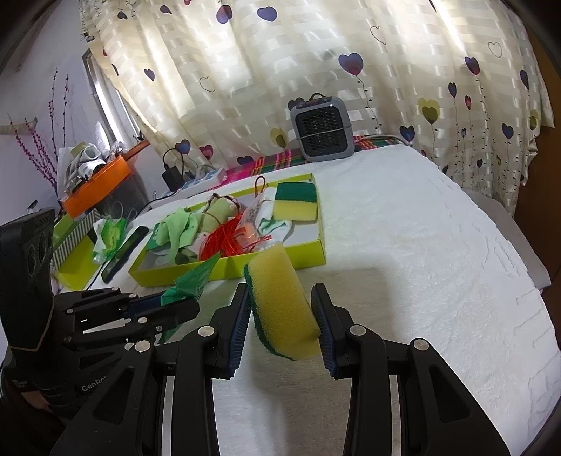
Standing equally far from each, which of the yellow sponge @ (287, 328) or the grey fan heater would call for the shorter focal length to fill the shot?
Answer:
The grey fan heater.
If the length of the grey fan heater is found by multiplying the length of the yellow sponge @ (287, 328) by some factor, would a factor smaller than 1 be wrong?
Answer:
Yes.
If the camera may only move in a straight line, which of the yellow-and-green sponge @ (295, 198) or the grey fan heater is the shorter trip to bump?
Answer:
The yellow-and-green sponge.
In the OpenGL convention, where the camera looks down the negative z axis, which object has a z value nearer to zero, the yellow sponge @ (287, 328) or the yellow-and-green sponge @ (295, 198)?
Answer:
The yellow sponge.
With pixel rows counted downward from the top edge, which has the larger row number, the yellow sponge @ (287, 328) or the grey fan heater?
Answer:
The yellow sponge.
